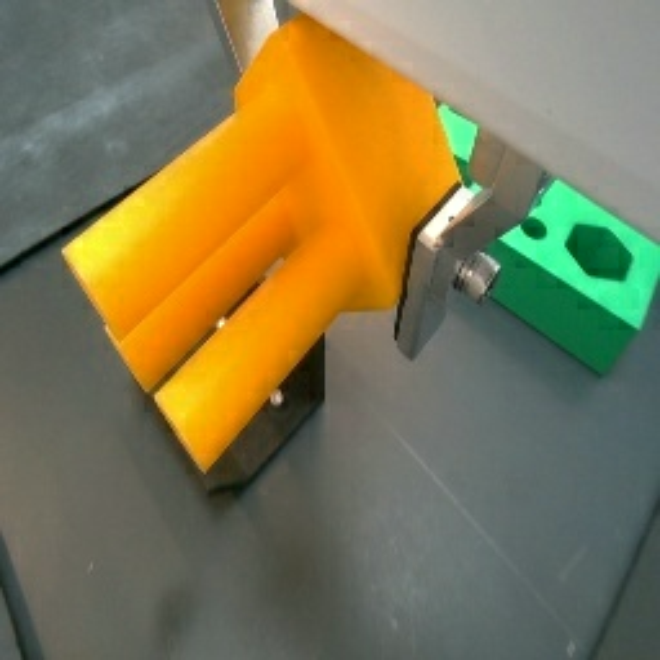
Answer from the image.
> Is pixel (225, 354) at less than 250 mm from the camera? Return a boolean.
true
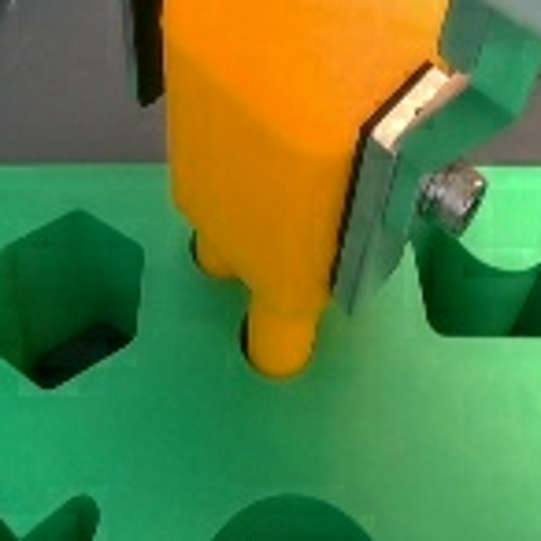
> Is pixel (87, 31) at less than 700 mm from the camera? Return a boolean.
true
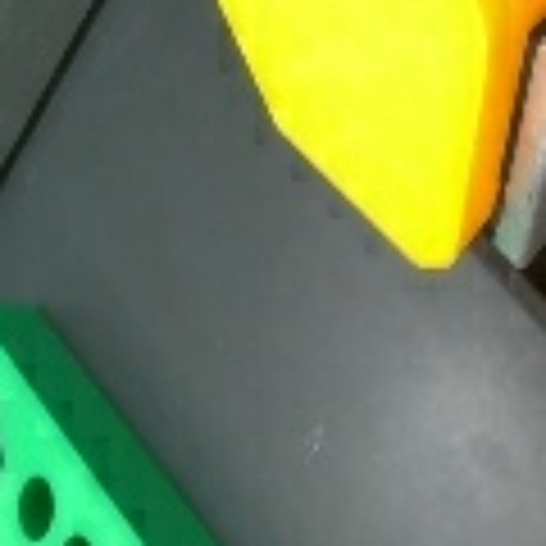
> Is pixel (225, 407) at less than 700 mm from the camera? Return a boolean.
true
